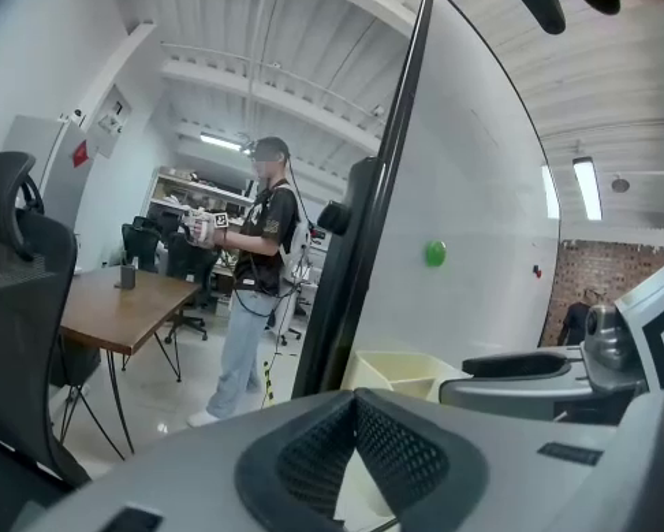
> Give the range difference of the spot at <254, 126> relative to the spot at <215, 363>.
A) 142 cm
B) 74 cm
A)
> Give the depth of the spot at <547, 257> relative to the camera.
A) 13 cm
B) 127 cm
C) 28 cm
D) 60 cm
D)
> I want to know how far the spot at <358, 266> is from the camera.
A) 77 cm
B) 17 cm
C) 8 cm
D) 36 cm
B)
